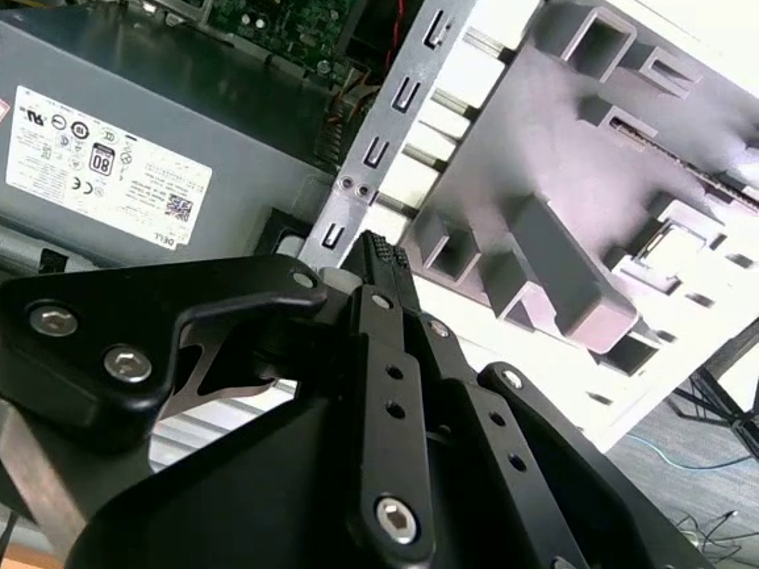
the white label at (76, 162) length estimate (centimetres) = 7.7
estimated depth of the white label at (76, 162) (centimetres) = 20.8
